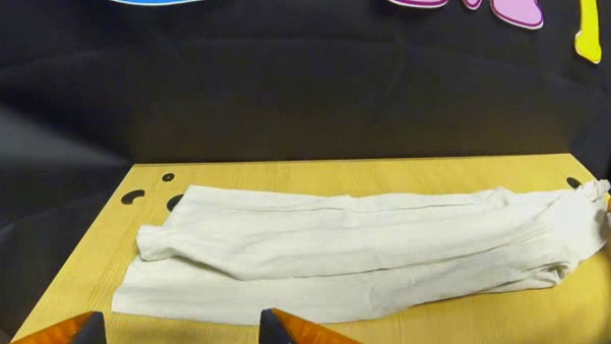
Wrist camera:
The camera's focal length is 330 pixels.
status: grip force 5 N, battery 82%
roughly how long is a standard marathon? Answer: About 42.2 km
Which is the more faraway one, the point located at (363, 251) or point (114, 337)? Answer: the point located at (363, 251)
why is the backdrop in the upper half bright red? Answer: It isn't red, the backdrop is black.
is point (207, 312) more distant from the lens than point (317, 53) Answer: no
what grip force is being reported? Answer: 5 N
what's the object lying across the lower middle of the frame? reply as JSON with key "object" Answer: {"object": "white cloth"}
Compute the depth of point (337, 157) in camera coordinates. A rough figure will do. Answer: about 611 mm
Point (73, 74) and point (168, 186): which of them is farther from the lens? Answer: point (168, 186)
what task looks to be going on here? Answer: It looks like fabric is being folded or straightened out on a table.
